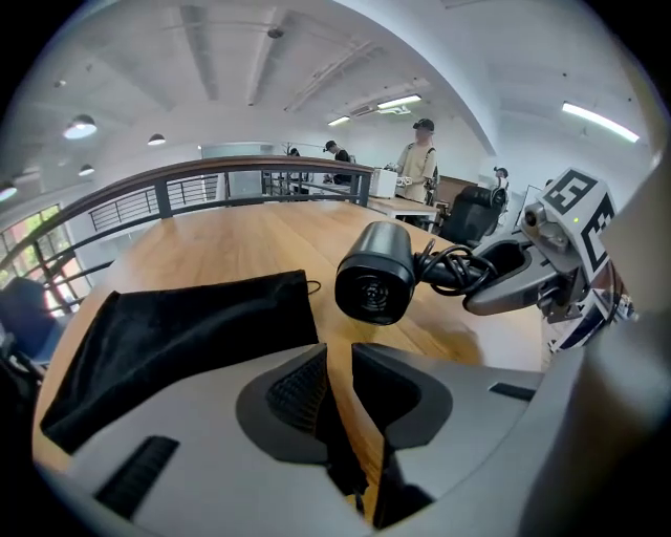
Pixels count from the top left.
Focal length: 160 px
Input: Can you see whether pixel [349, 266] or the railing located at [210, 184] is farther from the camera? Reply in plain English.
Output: The railing located at [210, 184].
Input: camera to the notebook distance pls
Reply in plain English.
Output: The camera can't see the notebook from here.
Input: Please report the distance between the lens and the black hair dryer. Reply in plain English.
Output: Depth: 11.6 cm.
